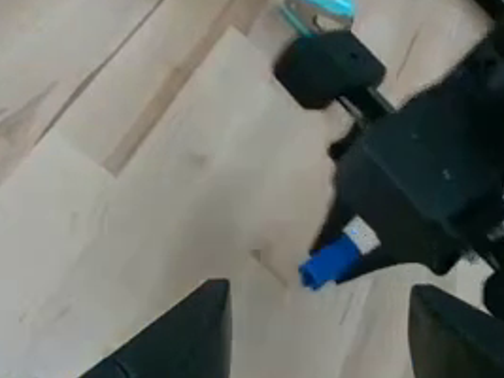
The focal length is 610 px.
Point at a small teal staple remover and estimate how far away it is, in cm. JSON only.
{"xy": [318, 14], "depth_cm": 46.3}
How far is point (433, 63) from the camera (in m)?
0.575
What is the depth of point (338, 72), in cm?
30.1
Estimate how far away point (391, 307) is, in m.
0.422
